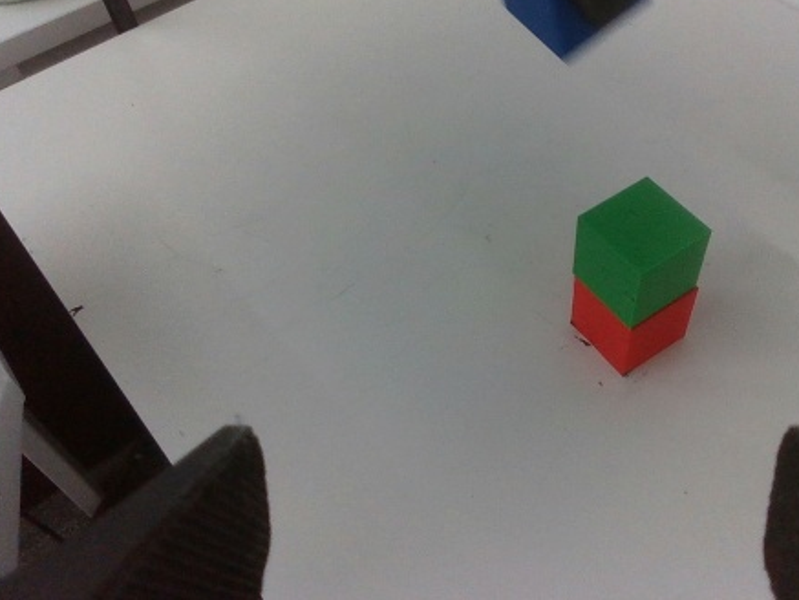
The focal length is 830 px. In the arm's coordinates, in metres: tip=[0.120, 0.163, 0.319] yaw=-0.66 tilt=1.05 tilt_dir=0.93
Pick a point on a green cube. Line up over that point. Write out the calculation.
Green cube: pixel (642, 240)
Spot straight below the gripper: below the image
Error right in the image ≈ 0.073 m
Error up in the image ≈ 0.232 m
Image right, in the arm's axes = (cos(yaw), sin(yaw)) = (cos(-0.66), sin(-0.66)) = (0.790, -0.613)
Image up, in the arm's axes = (-sin(yaw), cos(yaw)) = (0.613, 0.790)
Move = error right * image right + error up * image up = 0.073 * (0.790, -0.613) + 0.232 * (0.613, 0.790) = (0.200, 0.139) m
New position = tip + move = (0.120, 0.163) + (0.200, 0.139) = (0.320, 0.302) m
Distance to move = sqrt(0.200^2 + 0.139^2) = 0.244 m
Lined up before moving (within 0.02 m)? 0.244 >= 0.02, so no
